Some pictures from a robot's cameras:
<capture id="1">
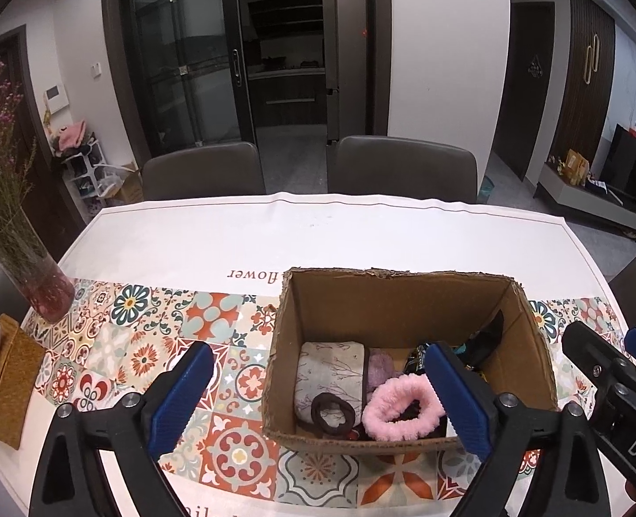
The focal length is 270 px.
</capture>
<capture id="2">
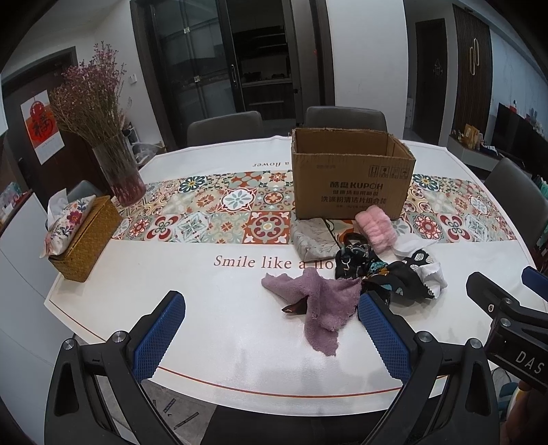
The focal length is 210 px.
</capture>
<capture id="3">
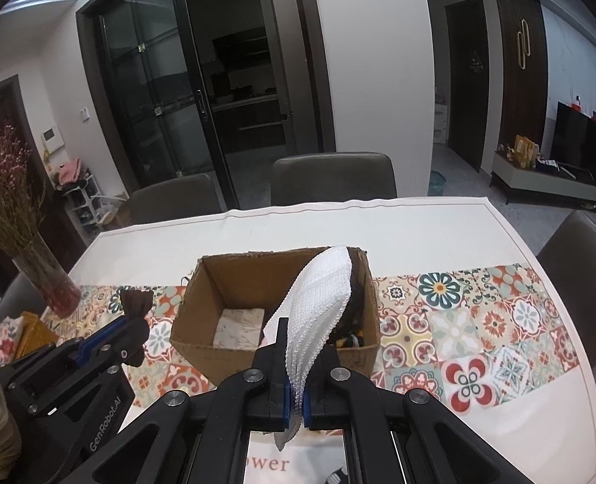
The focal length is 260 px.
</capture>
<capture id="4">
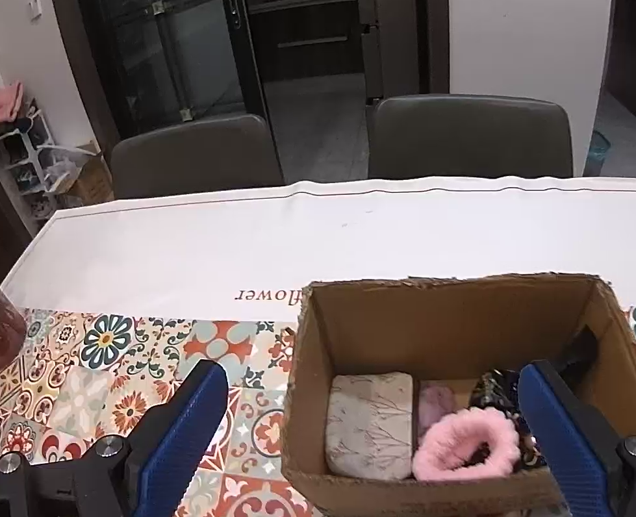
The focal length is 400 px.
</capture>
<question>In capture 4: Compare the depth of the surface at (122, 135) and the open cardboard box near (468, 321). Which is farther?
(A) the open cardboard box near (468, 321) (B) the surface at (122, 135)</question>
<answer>B</answer>
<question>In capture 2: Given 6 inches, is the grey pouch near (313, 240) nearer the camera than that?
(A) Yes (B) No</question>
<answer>B</answer>
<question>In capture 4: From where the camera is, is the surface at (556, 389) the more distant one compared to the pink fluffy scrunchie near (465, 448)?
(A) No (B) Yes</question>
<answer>A</answer>
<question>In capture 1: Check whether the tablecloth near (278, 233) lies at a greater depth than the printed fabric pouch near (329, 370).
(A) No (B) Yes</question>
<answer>B</answer>
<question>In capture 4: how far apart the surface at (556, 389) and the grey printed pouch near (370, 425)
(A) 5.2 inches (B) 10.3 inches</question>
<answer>B</answer>
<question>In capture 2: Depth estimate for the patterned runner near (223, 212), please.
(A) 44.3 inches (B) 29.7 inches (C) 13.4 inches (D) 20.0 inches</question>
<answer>D</answer>
